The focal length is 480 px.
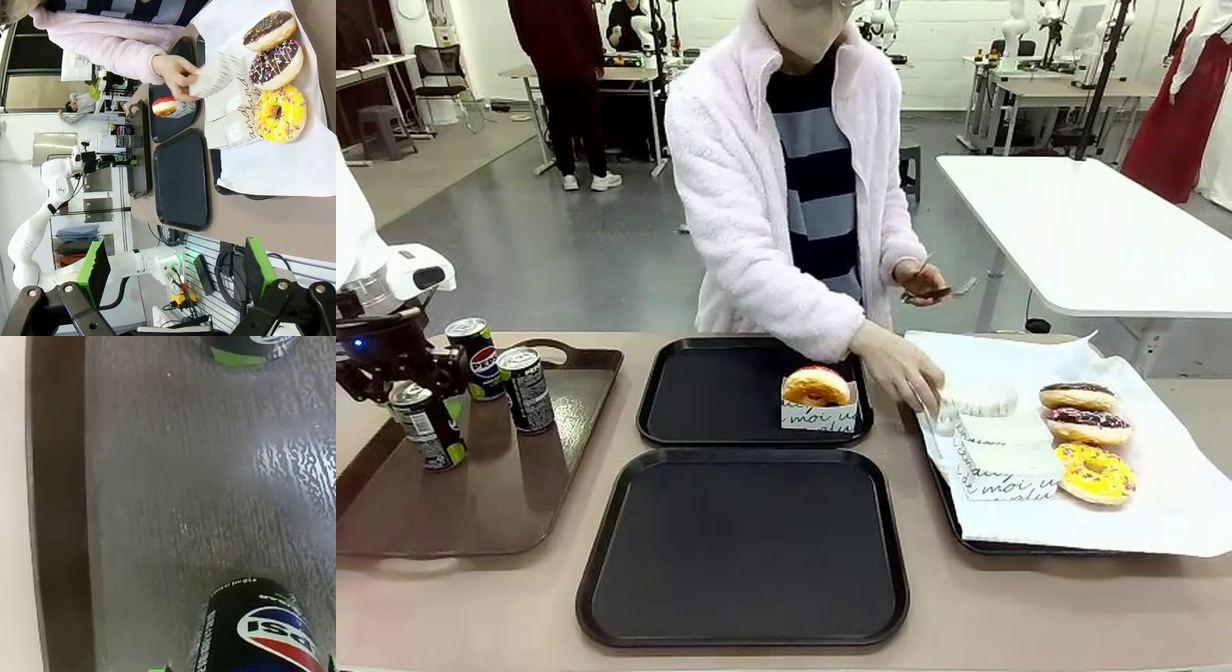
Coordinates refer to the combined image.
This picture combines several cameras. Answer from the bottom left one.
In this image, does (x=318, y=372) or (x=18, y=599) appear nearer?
(x=318, y=372)

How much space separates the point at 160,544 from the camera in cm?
22.2

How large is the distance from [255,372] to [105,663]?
162mm

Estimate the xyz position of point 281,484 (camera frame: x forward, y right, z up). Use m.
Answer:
(0.209, 0.051, 0.009)

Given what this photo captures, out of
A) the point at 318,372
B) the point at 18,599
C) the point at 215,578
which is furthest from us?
the point at 18,599

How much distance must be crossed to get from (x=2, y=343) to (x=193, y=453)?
0.114m

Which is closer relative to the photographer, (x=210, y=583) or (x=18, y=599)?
(x=210, y=583)

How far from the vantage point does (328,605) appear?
0.214 meters

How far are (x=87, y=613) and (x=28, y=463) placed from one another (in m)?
0.080

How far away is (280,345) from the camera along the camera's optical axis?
0.167 meters

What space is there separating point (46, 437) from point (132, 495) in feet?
0.156

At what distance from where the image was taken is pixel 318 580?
0.213 metres

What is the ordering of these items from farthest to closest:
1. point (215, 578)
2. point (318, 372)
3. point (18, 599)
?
point (18, 599) > point (215, 578) > point (318, 372)

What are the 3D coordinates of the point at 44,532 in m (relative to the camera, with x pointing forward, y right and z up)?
(0.210, -0.056, -0.012)

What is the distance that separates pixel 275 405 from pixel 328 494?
47mm

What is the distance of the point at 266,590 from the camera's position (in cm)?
19.9

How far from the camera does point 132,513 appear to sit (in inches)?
8.75

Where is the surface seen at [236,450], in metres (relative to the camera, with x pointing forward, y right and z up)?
(0.210, 0.030, 0.024)

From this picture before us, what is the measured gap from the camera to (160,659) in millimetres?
232

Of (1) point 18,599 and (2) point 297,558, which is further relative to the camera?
(1) point 18,599

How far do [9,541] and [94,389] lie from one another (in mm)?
90

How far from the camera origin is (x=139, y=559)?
225 mm

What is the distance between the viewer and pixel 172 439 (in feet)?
0.702
